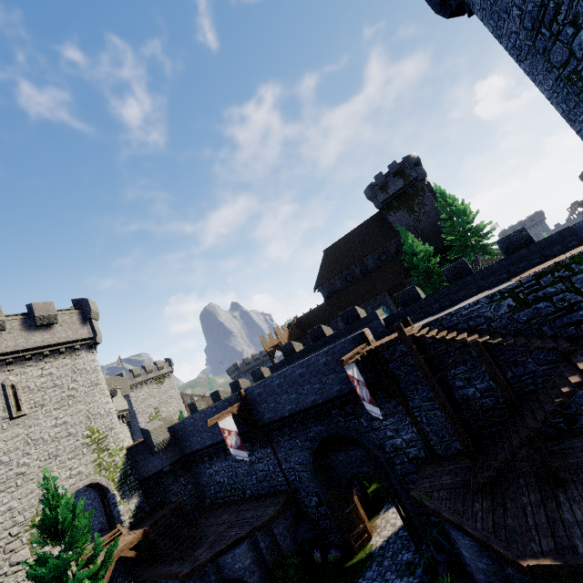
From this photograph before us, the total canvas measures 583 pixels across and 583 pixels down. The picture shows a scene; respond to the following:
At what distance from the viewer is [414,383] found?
14.5 m

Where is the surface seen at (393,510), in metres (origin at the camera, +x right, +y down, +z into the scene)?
(6.53, 14.08, 18.73)

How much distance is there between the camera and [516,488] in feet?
32.8

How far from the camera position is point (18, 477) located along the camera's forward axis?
17703 mm

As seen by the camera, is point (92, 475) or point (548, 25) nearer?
point (548, 25)

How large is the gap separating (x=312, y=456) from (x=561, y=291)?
15075 millimetres

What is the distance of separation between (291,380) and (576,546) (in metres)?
12.8

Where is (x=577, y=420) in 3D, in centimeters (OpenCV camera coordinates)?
(1118, 503, 1138)

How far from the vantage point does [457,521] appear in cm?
989

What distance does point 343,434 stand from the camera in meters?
16.5

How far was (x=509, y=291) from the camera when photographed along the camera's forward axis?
12234mm

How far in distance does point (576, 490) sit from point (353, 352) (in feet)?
26.2

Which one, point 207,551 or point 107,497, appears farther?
point 107,497

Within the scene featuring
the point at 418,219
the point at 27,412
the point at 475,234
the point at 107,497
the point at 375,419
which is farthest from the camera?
the point at 418,219

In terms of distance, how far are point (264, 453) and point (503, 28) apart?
23.8 meters

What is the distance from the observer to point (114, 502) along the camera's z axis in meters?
20.3

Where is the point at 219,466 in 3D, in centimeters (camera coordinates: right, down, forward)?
(-553, 1357, 2256)

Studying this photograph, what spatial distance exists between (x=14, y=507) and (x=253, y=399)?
14876 millimetres

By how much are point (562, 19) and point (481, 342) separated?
953 cm

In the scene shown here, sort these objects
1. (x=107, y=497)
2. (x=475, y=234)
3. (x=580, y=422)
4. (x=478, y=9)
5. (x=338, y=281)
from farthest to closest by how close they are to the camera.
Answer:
(x=338, y=281) → (x=475, y=234) → (x=107, y=497) → (x=580, y=422) → (x=478, y=9)

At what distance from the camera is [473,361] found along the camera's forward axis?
13.1 meters

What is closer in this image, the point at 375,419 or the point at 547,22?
the point at 547,22

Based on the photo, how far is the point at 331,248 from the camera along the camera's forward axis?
49281 millimetres
